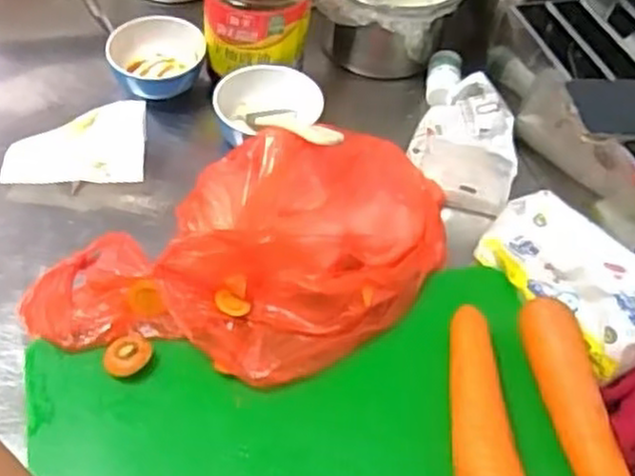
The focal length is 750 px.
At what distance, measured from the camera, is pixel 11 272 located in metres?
0.642

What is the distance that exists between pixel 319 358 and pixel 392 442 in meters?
0.079

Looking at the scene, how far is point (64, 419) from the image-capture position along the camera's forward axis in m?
0.554

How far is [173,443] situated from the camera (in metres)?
0.557

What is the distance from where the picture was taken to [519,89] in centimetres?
85.9

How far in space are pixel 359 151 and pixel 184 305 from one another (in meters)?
0.217

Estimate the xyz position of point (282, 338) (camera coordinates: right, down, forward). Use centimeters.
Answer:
(-3.1, 7.9, 60.8)

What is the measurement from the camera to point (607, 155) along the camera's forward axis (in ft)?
2.458

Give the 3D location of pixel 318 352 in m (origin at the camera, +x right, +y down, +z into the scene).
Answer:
(-0.003, 0.087, 0.598)

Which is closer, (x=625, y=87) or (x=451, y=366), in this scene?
(x=451, y=366)

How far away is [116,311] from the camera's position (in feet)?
1.987

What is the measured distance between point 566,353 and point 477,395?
0.239 feet

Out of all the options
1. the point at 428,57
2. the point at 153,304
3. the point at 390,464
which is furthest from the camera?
the point at 428,57

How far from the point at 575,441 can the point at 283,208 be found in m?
0.274

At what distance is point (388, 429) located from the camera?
572mm

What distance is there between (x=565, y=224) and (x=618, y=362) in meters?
0.110

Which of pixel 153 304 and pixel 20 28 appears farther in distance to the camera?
pixel 20 28

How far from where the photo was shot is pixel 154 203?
70.9 centimetres

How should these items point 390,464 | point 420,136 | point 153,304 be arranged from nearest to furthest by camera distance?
point 390,464
point 153,304
point 420,136

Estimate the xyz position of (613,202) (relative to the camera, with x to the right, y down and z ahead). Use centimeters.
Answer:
(25.6, -3.5, 72.6)

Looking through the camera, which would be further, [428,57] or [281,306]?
[428,57]

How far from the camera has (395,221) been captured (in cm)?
65.5

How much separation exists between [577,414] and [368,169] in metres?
0.248
